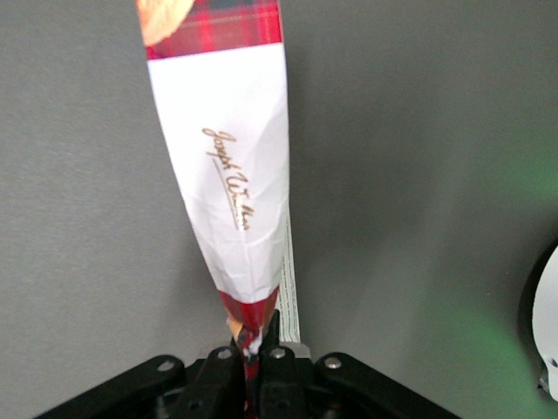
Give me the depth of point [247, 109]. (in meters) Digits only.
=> 0.102
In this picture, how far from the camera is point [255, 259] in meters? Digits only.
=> 0.112
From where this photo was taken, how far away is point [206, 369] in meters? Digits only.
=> 0.107
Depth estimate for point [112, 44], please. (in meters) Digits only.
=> 0.166
